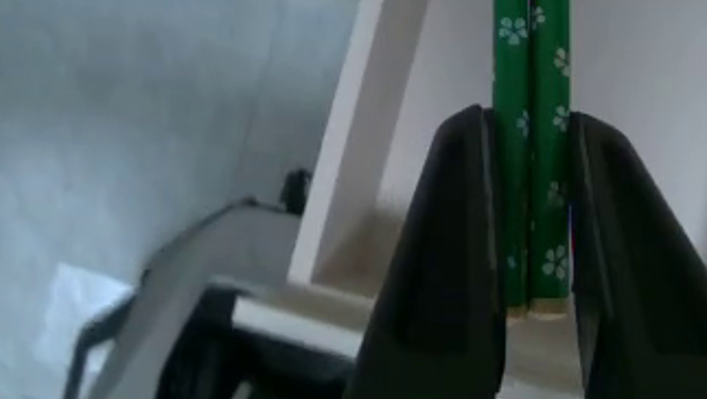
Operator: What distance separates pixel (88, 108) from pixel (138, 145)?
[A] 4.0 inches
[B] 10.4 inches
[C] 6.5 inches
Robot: A
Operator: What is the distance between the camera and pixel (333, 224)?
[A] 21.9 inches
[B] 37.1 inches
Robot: A
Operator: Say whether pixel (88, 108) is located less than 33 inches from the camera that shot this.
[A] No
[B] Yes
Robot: A
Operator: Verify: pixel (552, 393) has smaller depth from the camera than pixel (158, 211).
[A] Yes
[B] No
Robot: A
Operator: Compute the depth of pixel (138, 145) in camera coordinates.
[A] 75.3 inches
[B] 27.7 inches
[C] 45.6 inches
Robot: C
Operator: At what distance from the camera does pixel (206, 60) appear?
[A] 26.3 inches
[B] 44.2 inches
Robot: B
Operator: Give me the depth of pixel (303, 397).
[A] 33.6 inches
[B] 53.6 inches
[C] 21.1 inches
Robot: A
